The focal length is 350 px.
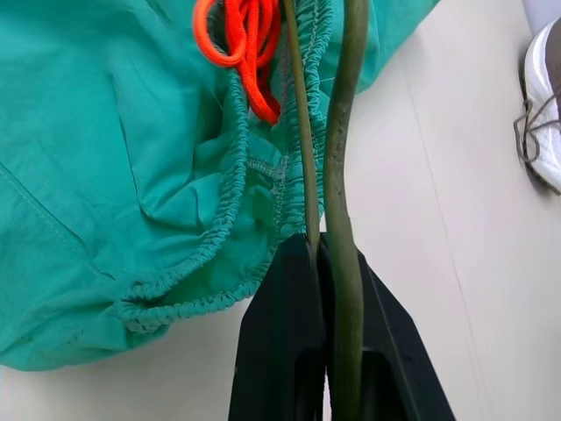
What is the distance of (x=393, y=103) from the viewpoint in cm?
32.7

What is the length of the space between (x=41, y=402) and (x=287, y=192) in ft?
0.416

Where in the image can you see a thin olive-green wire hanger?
(337, 167)

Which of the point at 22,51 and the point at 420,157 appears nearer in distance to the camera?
the point at 22,51

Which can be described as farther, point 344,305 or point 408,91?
point 408,91

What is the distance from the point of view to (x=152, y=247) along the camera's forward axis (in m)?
0.158

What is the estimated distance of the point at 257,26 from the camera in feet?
0.474

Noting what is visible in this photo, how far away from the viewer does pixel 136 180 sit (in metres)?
0.163

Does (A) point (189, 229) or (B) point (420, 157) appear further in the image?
(B) point (420, 157)

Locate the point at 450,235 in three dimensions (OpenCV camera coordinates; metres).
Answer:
(0.176, 0.025, 0.347)

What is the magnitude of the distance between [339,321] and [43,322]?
0.392 feet

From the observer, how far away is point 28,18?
6.08 inches

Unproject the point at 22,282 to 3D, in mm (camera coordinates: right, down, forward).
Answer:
(-101, 29, 136)

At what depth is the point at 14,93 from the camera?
150 millimetres

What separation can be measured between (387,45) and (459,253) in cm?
21.8

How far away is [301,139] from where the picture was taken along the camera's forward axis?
0.099 metres

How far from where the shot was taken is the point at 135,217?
0.161m
